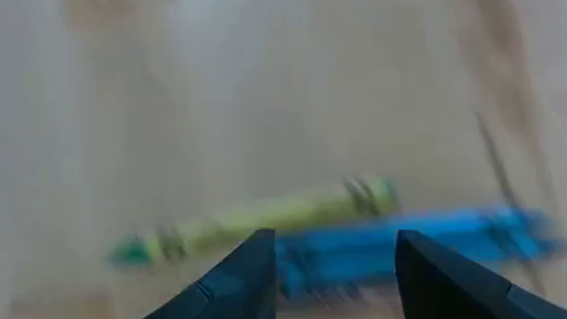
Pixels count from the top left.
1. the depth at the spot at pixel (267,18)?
Approx. 153 millimetres
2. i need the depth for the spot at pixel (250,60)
Approx. 151 millimetres
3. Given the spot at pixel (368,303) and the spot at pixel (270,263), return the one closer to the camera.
The spot at pixel (270,263)
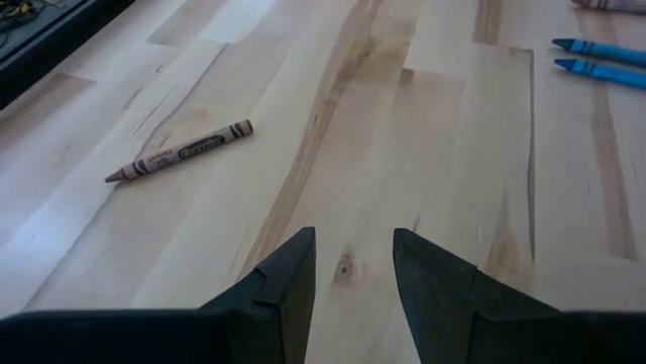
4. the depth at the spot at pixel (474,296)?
Approx. 63 millimetres
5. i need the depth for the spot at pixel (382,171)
Approx. 187 millimetres
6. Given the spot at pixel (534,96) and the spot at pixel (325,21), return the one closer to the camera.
The spot at pixel (534,96)
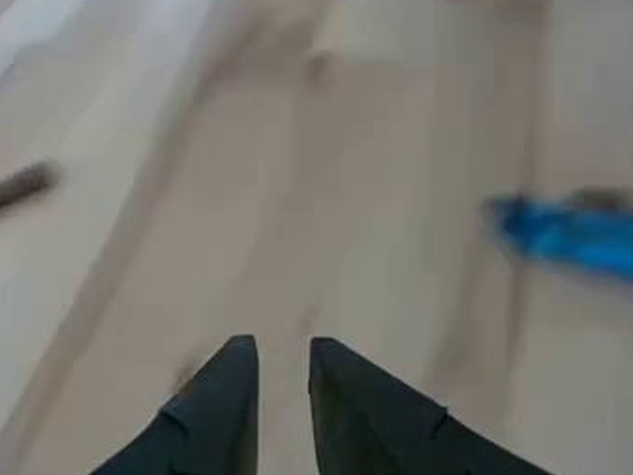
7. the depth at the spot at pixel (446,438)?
Approx. 71 millimetres
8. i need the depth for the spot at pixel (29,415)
Approx. 163 millimetres
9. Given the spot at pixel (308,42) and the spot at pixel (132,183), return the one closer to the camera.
The spot at pixel (132,183)
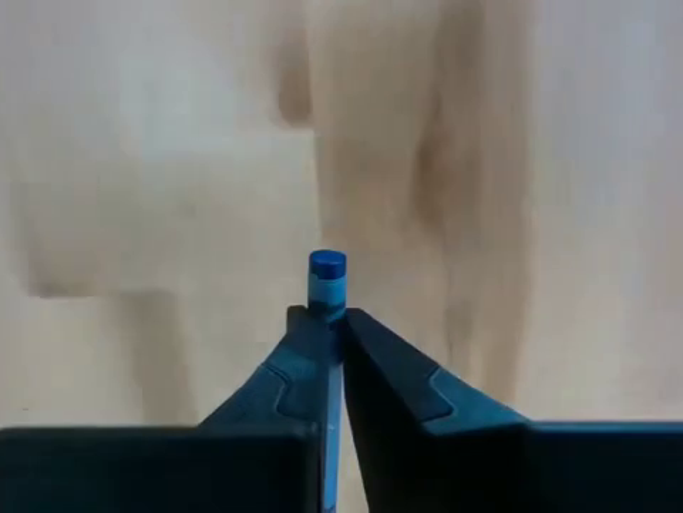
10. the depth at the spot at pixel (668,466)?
Approx. 38 millimetres
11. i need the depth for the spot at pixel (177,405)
Approx. 152 millimetres
